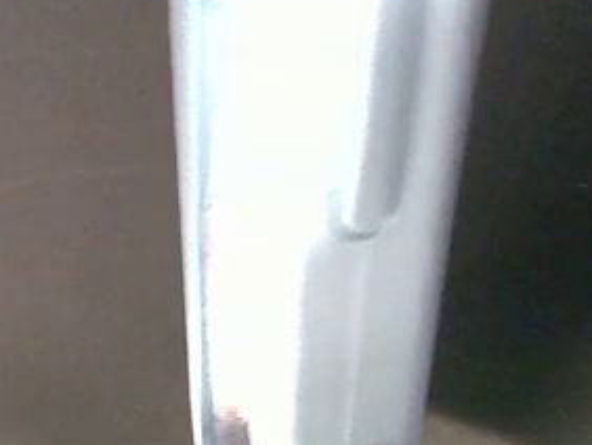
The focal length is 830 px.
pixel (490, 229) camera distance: 137 millimeters
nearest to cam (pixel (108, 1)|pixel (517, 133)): pixel (517, 133)
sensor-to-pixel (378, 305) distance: 60 millimeters
